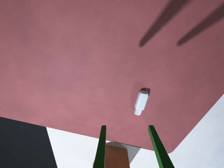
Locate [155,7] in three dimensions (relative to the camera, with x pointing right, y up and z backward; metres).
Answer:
(0.060, 0.107, -0.191)

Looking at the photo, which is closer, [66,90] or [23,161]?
[66,90]

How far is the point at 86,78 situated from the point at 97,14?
0.334 ft

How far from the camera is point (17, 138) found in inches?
59.43

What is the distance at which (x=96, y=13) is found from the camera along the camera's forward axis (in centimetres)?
19.2

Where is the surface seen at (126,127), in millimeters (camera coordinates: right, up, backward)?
(31, -96, -300)

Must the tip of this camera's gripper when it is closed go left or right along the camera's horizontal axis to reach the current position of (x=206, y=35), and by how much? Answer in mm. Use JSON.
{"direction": "right", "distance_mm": 131}

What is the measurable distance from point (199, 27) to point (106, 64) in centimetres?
15.2

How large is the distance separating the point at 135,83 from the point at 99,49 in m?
0.089

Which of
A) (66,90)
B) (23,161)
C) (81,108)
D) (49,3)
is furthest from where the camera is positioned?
(23,161)

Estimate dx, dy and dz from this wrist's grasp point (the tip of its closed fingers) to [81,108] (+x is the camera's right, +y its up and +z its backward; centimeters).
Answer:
(-7.5, -0.4, -12.9)

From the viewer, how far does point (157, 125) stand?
29.9 cm

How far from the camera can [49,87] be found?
0.245 meters

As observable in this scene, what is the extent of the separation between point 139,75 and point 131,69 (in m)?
0.017

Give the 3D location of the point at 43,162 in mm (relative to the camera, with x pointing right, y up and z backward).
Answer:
(-862, -985, -1722)

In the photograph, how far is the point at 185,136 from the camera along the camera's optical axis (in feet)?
1.050

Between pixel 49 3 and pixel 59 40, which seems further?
pixel 59 40

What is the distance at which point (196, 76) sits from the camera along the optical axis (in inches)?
9.64

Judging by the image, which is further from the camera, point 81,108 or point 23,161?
point 23,161

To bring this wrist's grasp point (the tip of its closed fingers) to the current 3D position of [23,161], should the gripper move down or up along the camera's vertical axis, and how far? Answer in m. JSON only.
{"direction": "down", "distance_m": 0.914}

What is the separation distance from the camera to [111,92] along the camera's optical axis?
0.255m

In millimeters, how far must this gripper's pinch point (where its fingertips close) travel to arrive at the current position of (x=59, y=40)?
161

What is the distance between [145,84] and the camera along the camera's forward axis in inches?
9.82

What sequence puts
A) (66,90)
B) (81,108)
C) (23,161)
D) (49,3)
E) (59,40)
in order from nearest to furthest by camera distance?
(49,3) < (59,40) < (66,90) < (81,108) < (23,161)

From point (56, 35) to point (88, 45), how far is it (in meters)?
0.048

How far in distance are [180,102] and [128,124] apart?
114mm

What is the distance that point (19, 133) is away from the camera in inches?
58.10
